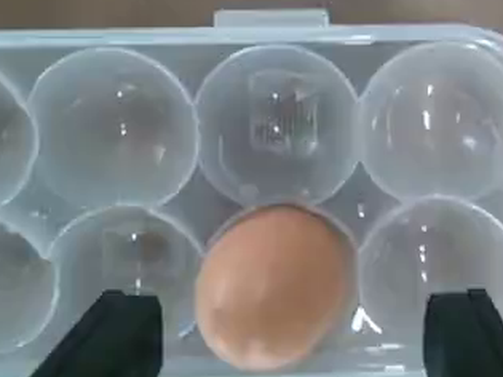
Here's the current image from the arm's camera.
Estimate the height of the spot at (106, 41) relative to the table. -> It's 0.03m up.
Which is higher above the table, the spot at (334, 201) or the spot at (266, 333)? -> It's the spot at (266, 333).
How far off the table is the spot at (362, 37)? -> It's 0.03m up.
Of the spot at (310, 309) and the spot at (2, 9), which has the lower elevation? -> It's the spot at (2, 9).
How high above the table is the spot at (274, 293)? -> Its height is 0.04m.
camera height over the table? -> The camera is at 0.20m.
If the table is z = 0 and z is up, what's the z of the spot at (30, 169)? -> It's 0.02m up.
